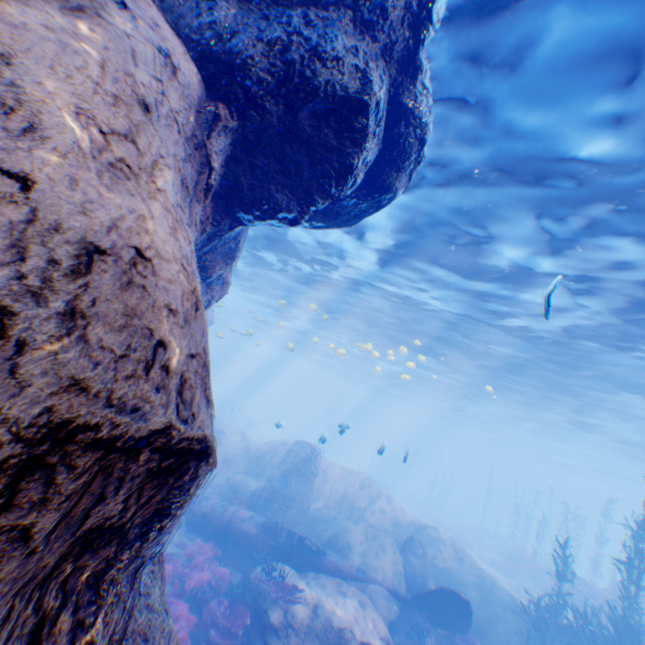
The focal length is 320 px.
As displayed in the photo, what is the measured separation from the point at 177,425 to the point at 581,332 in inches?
656

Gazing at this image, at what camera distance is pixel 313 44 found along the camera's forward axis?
11.4 feet

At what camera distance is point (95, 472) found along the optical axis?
4.60 ft

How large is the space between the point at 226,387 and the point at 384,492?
43003mm

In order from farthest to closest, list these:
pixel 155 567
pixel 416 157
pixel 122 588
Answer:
pixel 416 157 → pixel 155 567 → pixel 122 588

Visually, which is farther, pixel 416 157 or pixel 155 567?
pixel 416 157

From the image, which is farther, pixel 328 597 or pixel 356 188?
pixel 328 597

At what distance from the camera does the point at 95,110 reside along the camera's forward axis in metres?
1.74

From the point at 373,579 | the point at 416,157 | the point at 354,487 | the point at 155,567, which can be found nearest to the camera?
the point at 155,567

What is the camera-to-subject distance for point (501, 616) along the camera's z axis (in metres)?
12.0

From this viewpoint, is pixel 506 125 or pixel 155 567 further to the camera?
pixel 506 125

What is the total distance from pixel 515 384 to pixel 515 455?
46506mm

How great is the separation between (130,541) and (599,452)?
43.1m

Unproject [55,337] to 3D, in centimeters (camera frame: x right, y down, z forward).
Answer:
(-100, 6, 121)

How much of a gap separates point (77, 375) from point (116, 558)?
1.19 meters

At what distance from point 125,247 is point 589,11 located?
25.5 ft

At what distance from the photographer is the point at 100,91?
181 cm

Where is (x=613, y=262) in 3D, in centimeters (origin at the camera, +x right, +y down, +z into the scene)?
(863, -178, 957)

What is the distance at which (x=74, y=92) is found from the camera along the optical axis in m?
1.64

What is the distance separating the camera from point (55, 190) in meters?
1.41

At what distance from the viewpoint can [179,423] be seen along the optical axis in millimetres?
1825

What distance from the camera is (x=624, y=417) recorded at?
2078 centimetres

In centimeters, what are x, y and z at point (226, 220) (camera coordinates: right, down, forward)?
(-143, -152, 479)
